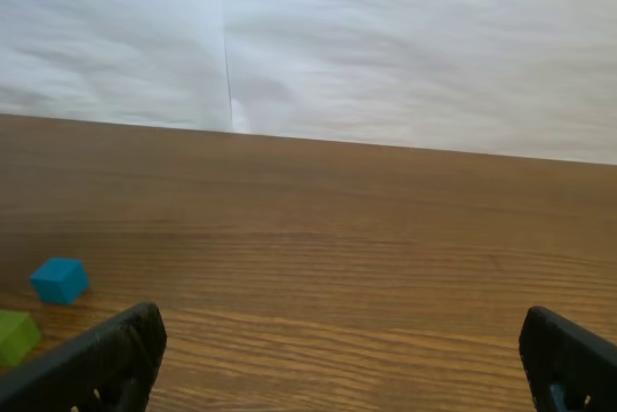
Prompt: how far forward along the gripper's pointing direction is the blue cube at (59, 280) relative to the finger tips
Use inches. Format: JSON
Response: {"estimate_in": 6.4}

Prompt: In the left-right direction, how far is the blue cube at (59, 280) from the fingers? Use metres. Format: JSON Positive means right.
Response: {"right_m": -0.233}

